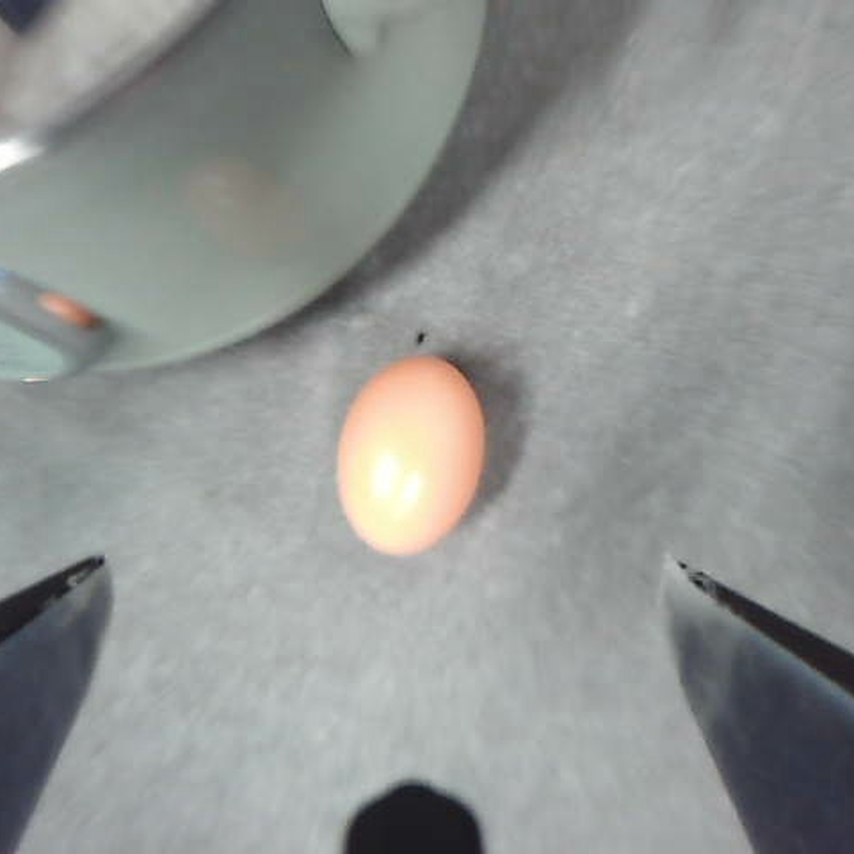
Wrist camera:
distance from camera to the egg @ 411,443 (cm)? 22.3
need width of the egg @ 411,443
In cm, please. 4.2
